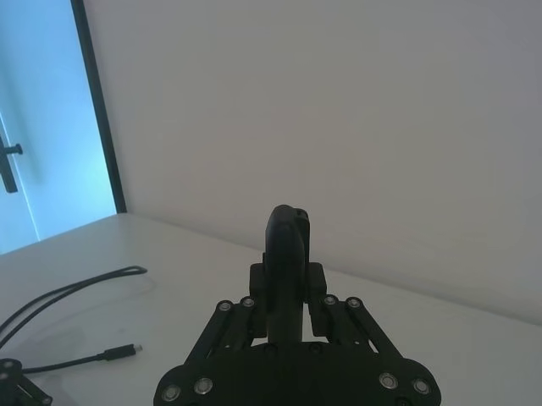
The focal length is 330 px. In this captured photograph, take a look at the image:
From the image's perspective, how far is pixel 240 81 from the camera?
45.3 cm

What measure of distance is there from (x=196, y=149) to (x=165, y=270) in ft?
0.68

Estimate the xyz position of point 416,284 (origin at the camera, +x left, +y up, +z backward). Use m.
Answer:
(-0.173, -0.096, -0.391)

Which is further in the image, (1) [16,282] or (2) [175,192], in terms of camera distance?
(2) [175,192]

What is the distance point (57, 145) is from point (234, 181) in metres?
0.65

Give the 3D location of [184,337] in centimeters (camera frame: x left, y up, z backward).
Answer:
(8.0, -12.6, -31.0)

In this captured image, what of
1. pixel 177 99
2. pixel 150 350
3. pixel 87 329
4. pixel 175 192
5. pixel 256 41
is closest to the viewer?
pixel 150 350

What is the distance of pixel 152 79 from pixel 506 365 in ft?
1.94

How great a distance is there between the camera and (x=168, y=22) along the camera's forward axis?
1.634 feet

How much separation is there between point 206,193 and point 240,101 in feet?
0.57

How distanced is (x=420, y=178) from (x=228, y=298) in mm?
245

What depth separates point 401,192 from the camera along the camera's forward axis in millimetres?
371

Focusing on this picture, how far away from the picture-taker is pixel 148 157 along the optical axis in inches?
25.05

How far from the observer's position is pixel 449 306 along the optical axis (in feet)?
1.11

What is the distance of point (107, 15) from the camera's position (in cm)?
57.9

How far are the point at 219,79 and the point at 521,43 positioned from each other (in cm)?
34.6

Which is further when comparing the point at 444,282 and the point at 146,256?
the point at 146,256

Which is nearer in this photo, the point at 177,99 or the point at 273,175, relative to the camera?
the point at 273,175

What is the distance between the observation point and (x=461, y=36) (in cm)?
29.7

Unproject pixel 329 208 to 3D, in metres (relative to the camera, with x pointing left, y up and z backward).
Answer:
(-0.077, -0.007, -0.433)

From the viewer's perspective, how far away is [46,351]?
0.32m

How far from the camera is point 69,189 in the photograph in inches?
36.34

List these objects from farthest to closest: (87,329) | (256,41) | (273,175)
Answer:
(273,175) > (256,41) > (87,329)
